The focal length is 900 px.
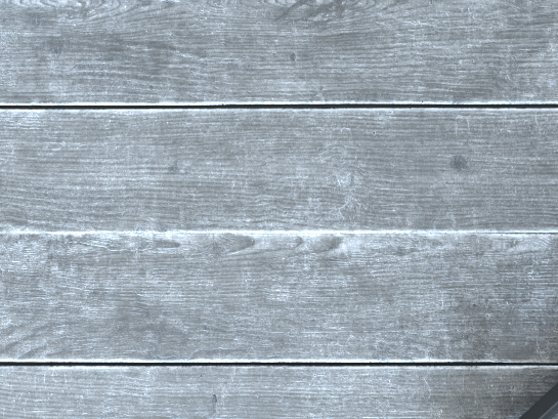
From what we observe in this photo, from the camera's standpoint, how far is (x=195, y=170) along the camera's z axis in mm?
1236

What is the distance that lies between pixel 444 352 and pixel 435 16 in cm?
45

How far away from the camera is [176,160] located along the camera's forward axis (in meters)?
1.24

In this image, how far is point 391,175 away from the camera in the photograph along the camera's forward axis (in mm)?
1224

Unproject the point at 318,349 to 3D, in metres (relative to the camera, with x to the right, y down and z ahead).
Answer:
(0.05, 0.18, 1.23)

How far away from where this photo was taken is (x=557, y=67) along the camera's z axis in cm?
121

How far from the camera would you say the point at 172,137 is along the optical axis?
1238 mm

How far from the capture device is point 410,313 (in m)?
1.23

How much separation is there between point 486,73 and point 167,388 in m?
0.60

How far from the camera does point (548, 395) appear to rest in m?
1.20

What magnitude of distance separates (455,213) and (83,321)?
518mm

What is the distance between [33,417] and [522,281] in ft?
2.21

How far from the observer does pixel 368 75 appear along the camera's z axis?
1224mm

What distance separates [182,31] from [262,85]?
13 centimetres

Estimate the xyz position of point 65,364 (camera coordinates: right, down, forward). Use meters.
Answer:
(-0.29, 0.20, 1.26)

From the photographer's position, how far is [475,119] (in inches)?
48.0

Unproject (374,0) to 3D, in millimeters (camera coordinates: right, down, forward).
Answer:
(132, -289, 1222)

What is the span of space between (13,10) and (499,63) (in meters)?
0.68
